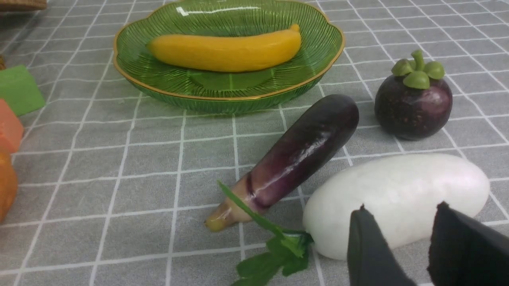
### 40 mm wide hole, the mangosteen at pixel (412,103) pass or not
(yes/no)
No.

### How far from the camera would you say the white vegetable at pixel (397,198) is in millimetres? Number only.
212

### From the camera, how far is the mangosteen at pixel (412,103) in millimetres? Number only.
297

